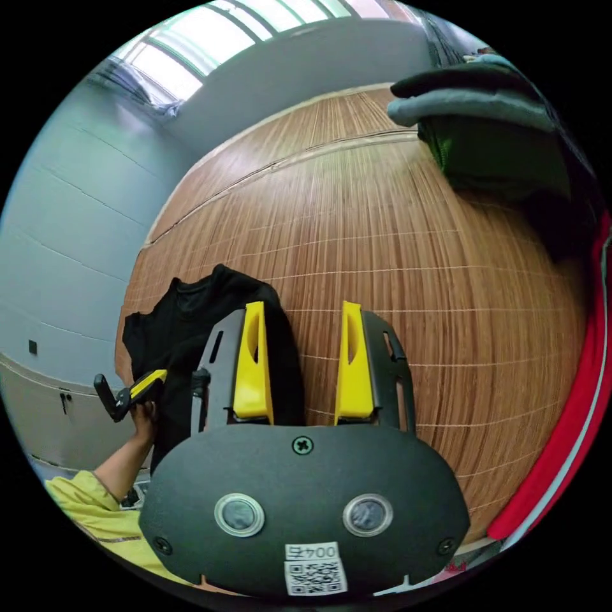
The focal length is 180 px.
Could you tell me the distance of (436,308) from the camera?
0.18 metres

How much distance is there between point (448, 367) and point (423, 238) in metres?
0.17

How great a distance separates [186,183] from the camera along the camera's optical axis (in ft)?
2.91

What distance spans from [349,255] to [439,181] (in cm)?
23.5

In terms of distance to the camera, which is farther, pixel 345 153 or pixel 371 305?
pixel 345 153

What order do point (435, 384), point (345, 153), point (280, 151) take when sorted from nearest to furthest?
point (435, 384), point (345, 153), point (280, 151)

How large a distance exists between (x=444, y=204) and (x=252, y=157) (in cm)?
67.9

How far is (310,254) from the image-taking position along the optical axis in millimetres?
269

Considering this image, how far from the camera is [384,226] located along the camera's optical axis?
0.24 metres

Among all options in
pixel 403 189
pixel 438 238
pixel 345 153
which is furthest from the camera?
pixel 345 153

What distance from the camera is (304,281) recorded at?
0.26 meters

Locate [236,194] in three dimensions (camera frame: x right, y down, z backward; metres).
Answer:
(-0.205, -0.360, -0.463)

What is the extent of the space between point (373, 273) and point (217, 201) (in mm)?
586

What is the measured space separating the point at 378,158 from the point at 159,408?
2.595ft

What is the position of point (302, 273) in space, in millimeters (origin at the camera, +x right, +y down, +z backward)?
(-1, -57, -264)

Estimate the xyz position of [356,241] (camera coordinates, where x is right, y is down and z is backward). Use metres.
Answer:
(0.080, -0.104, -0.249)

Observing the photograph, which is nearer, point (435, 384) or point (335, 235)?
point (435, 384)

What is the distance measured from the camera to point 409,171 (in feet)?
0.80

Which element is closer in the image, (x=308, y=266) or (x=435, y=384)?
(x=435, y=384)

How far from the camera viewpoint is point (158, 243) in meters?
0.70

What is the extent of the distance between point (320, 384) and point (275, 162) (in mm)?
595

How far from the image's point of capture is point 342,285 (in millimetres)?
240

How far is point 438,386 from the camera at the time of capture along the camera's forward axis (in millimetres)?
158
